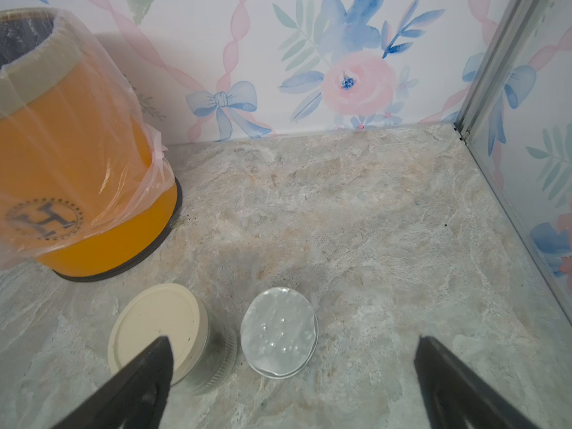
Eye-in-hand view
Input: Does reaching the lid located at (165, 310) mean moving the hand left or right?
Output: left
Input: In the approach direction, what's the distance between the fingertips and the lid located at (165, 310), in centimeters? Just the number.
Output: 10.4
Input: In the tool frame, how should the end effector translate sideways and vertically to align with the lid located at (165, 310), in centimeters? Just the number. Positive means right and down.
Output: [-12.4, 9.5]
